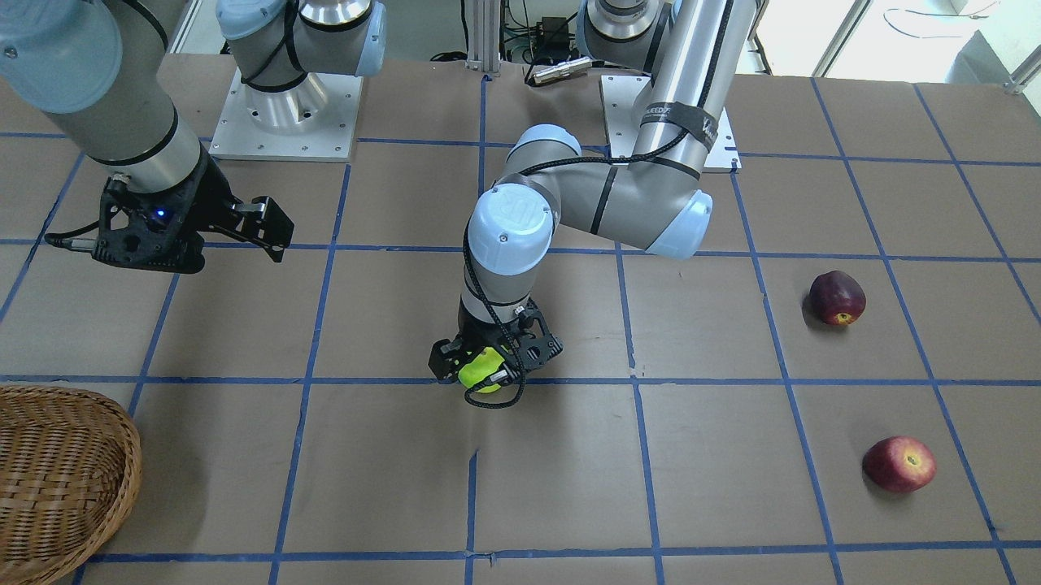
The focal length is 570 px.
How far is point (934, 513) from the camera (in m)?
0.788
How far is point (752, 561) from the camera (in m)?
0.744
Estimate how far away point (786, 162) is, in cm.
110.1
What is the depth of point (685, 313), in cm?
93.1
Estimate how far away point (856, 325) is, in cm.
92.9
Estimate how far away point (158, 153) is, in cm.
44.4
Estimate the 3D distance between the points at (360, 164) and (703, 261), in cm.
64.5
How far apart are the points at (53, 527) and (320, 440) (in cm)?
32.7
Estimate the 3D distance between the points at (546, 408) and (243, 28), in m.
0.754
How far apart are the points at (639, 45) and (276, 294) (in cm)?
72.6
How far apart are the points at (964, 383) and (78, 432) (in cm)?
130.5
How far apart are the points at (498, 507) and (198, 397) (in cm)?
46.3
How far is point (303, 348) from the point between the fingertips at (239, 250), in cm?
25.6
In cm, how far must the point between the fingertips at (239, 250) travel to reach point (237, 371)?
27.3
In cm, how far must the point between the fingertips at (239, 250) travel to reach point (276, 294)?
27.4
